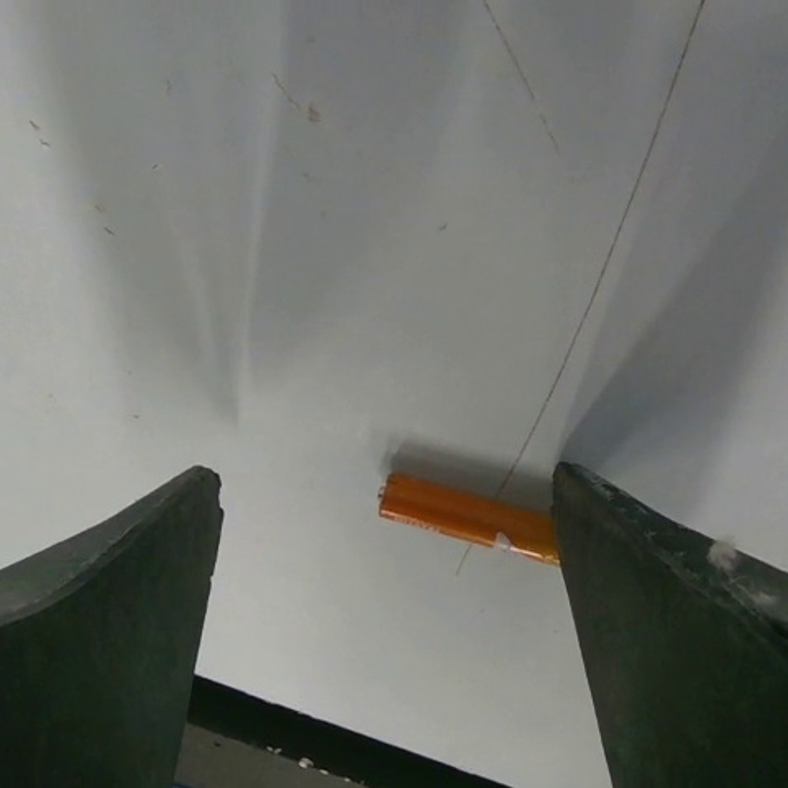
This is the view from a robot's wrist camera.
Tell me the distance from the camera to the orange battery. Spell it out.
sixteen centimetres
